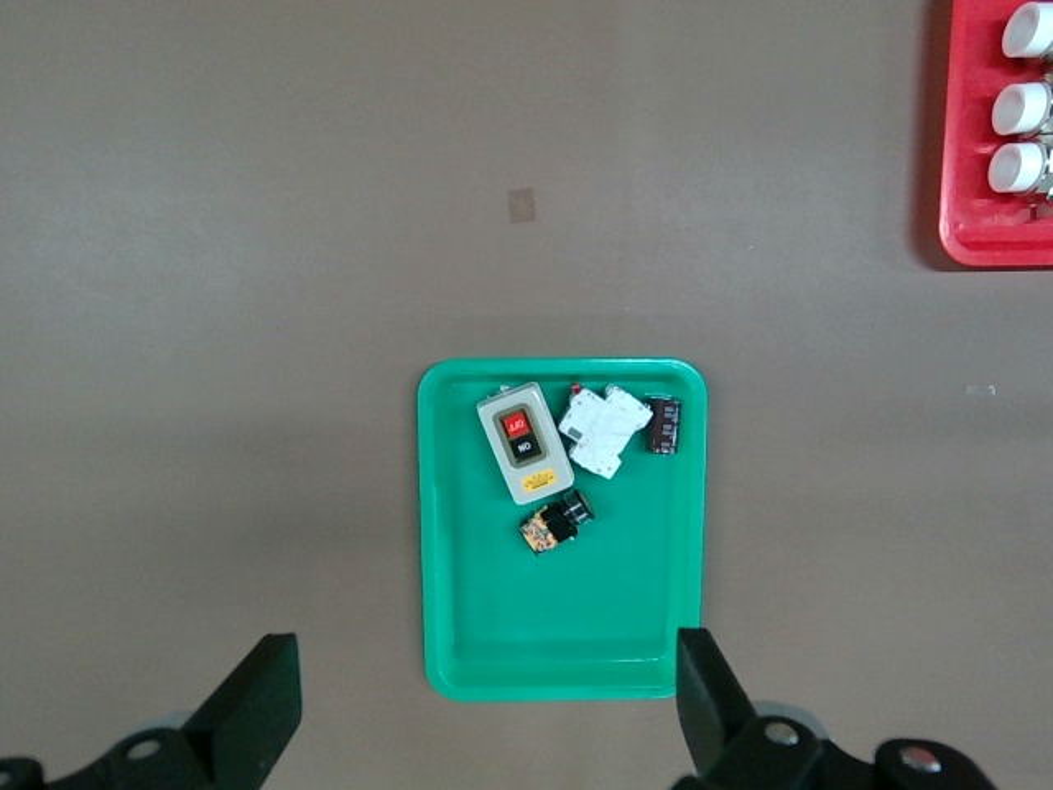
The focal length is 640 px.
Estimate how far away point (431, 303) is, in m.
0.592
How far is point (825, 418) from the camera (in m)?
0.613
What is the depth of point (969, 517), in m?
0.629
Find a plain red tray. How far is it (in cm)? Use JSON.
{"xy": [989, 229], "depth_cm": 59.1}
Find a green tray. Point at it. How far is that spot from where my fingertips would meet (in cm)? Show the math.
Where the fingertips would meet: pixel (491, 643), depth ≈ 16.4 cm
Green tray: pixel (576, 621), depth ≈ 63.4 cm
Forward = object depth - fingertip depth = 63.4 - 16.4 = 47.0 cm
Right of the fingertips ≈ 5.5 cm
Down from the fingertips ≈ 15.6 cm
Total distance = √(forward² + right² + down²) = √(47.0² + 5.5² + 15.6²) = 49.8 cm
